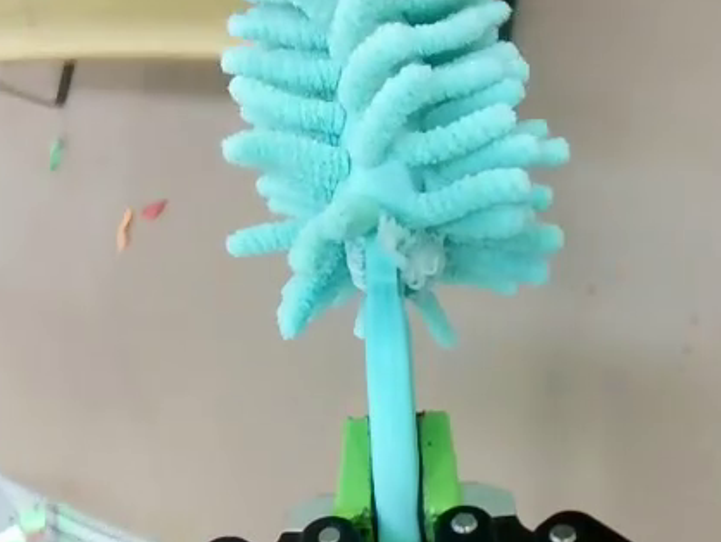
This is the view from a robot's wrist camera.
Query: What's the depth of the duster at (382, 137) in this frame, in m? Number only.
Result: 0.127
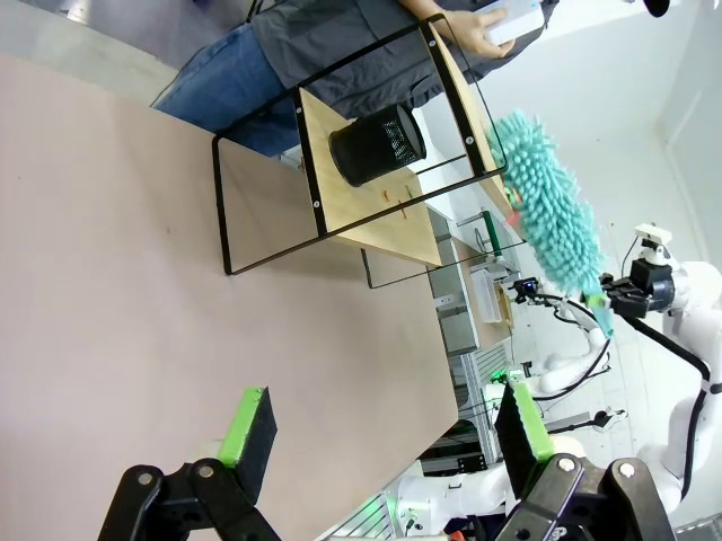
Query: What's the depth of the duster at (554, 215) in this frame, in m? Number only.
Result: 0.475
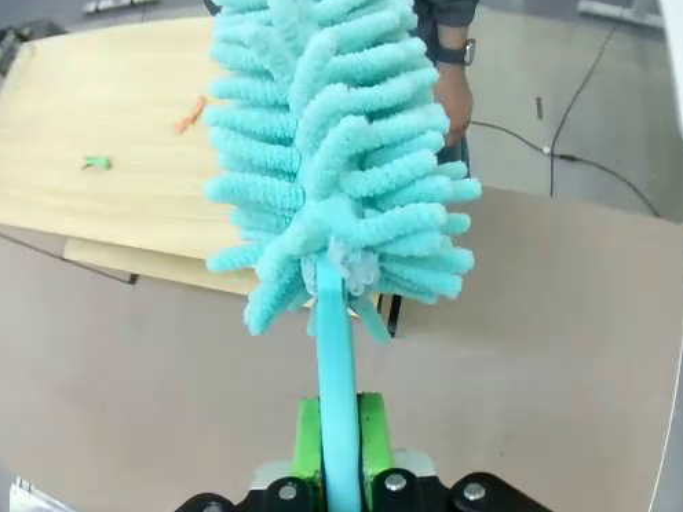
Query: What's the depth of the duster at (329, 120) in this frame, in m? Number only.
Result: 0.125
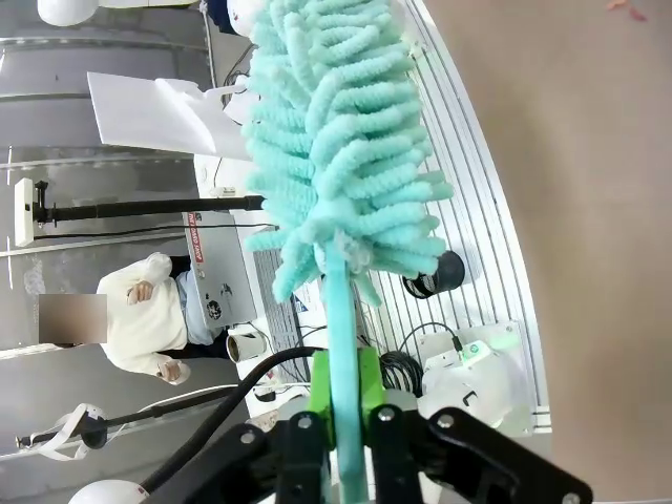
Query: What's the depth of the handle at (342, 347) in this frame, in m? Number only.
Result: 0.124
